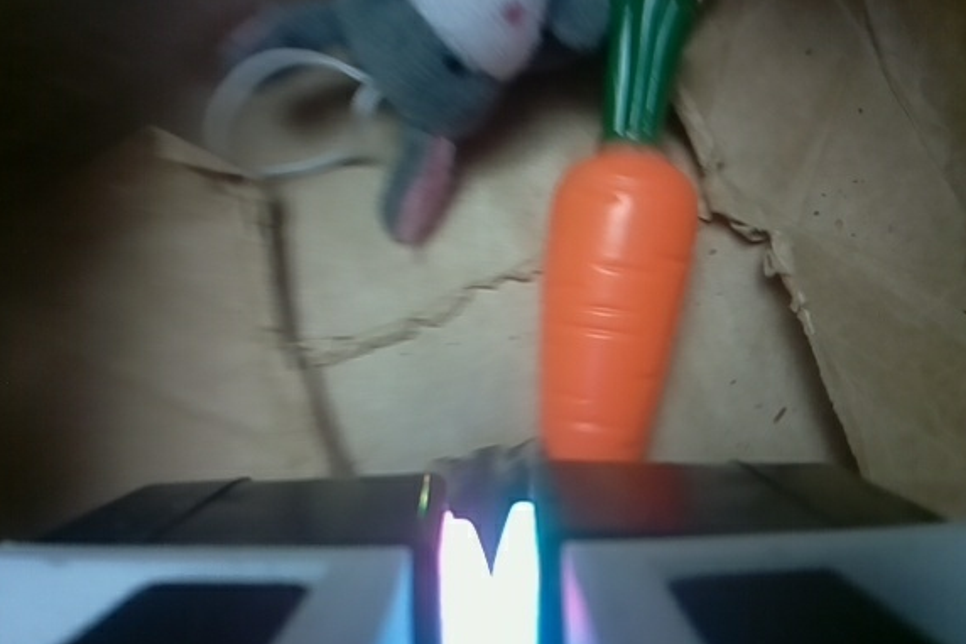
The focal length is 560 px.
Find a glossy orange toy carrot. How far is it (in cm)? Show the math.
Location: (624, 210)
Opposite edges: (552, 213), (695, 230)
Size in the image = sqrt((695 - 552)**2 + (230 - 213)**2) = 144 px
Physical size ~ 2.7 cm
Distance from the camera = focal length * physical size / size in the image = 560 * 2.7 / 144 = 10.5 cm
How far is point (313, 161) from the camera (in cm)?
13.0
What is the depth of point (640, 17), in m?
0.100
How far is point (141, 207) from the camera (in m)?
0.128
